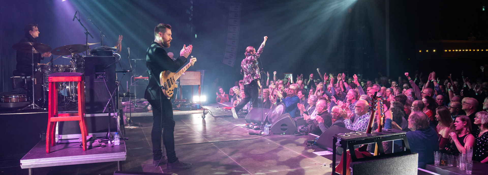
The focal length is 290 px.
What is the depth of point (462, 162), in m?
3.096
